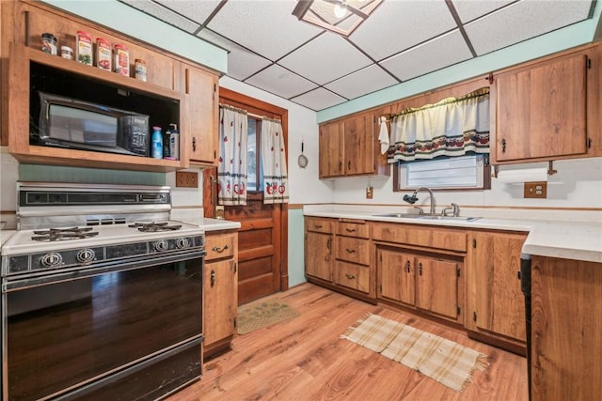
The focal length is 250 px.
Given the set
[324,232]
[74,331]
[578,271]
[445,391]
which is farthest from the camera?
[324,232]

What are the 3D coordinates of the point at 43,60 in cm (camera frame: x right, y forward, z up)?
(-125, 124, 68)

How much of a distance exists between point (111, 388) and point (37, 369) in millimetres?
321

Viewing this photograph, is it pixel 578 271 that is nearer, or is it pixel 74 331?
pixel 578 271

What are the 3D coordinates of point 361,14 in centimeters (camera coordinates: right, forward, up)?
(32, 134, 98)

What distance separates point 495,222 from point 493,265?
328 millimetres

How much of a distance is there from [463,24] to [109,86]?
2428 mm

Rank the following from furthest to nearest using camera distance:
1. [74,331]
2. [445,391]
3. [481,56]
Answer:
[481,56]
[445,391]
[74,331]

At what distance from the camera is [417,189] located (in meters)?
2.71

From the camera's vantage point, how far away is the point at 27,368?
3.39ft

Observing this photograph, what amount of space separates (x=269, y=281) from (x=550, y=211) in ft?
8.66

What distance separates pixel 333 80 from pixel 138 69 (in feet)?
5.81

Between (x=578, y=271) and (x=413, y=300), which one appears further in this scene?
(x=413, y=300)

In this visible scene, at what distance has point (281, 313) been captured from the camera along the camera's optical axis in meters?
2.44

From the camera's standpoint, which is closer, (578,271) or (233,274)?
(578,271)

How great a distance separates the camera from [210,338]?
169 centimetres

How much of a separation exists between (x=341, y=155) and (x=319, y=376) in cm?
240

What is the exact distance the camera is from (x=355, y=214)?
2834mm

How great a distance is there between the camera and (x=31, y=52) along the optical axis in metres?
1.21

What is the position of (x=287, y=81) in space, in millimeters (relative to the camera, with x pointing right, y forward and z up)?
(-143, 2662, 1252)

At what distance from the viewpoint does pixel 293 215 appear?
10.4ft

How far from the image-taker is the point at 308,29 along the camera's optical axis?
185cm

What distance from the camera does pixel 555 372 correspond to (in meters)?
0.93
